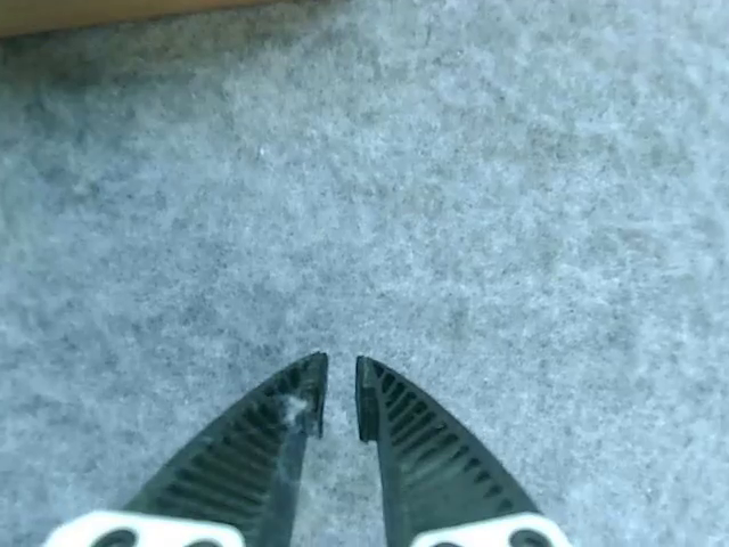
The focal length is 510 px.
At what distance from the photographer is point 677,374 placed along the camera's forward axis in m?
0.141

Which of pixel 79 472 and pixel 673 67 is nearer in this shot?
pixel 79 472

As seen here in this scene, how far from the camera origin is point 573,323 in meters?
0.141

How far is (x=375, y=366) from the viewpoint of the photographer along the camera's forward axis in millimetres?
118

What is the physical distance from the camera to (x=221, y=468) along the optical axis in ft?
0.292

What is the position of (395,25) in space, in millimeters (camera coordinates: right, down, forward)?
(5, -72, 149)

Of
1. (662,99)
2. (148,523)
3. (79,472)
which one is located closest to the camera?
(148,523)

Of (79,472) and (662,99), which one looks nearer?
(79,472)

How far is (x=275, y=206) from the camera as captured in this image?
13.9 centimetres

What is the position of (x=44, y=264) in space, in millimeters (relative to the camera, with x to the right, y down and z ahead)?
(-86, -2, 133)

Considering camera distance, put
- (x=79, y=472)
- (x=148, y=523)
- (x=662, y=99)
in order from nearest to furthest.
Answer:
1. (x=148, y=523)
2. (x=79, y=472)
3. (x=662, y=99)

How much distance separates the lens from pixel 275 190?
5.49 inches

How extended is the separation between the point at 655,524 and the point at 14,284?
0.584ft

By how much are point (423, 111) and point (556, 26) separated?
49mm

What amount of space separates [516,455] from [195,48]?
14.1 centimetres

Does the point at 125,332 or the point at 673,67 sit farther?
the point at 673,67

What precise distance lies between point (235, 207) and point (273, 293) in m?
0.025

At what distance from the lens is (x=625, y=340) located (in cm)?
14.2

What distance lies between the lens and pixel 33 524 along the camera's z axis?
0.124 metres

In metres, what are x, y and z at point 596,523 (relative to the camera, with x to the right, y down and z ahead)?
(0.057, 0.065, 0.135)

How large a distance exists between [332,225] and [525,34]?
0.265ft

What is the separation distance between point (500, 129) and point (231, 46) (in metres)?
0.079

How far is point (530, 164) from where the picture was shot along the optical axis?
0.146m
